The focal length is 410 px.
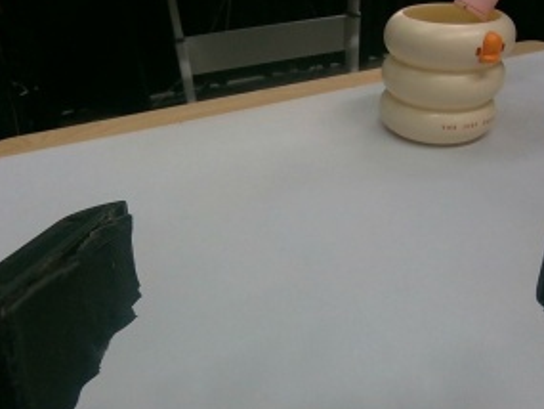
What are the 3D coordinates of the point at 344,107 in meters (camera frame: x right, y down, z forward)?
(0.075, -0.099, 0.422)

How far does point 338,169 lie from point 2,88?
1.114 metres

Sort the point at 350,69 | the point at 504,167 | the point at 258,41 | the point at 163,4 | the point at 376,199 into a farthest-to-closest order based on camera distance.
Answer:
the point at 350,69
the point at 258,41
the point at 163,4
the point at 504,167
the point at 376,199

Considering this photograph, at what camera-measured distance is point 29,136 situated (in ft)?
1.541

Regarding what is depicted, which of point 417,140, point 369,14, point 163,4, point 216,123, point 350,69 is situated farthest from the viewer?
point 369,14

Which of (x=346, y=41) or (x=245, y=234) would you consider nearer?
(x=245, y=234)

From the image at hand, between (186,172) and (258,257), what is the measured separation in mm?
121

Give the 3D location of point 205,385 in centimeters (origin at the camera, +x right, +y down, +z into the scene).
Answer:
(-3.0, 8.1, 18.6)

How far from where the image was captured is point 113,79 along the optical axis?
1631 millimetres

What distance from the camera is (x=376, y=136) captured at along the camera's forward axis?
368 millimetres

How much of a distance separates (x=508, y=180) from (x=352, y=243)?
141mm

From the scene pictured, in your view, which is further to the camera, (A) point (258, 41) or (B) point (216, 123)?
(A) point (258, 41)

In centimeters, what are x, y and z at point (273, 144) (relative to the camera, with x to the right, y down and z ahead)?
(0.2, -5.4, 37.0)

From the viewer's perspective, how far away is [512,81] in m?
0.455

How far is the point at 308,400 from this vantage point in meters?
0.177

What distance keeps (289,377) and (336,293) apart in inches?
2.18

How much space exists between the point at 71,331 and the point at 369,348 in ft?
0.510

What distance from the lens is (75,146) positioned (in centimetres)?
39.5

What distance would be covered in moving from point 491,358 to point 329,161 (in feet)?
0.639

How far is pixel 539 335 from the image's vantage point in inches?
7.55

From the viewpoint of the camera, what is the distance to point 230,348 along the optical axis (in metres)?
0.201

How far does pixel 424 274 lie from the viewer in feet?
0.755

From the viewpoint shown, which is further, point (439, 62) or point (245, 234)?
point (439, 62)
